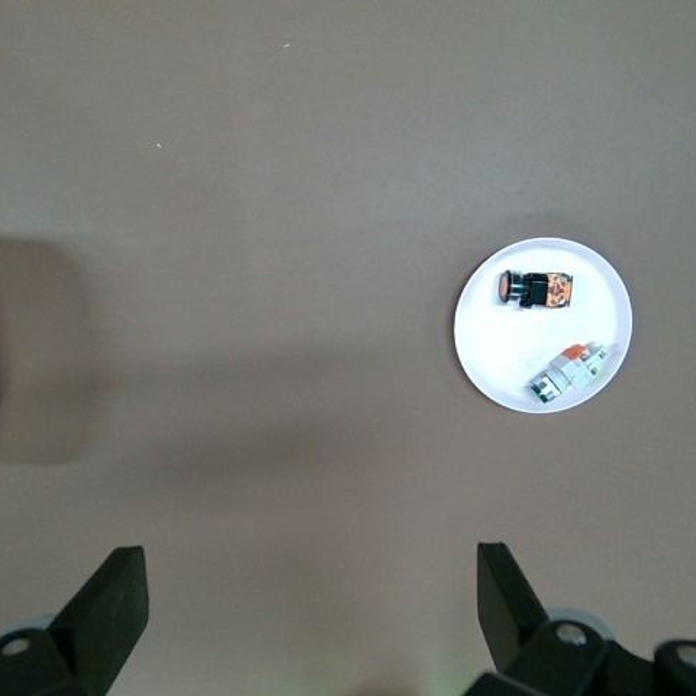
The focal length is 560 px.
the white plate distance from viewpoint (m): 0.61
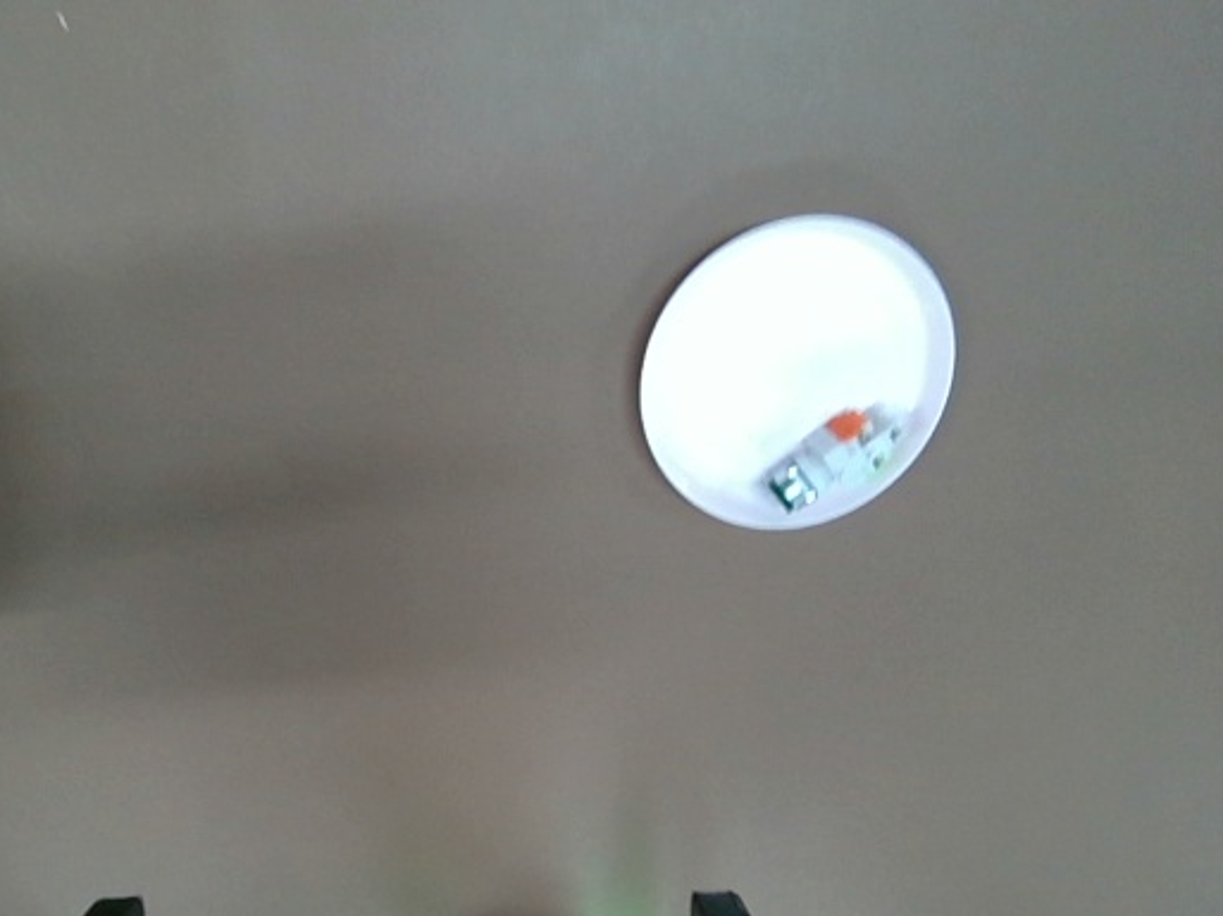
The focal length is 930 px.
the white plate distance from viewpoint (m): 0.54
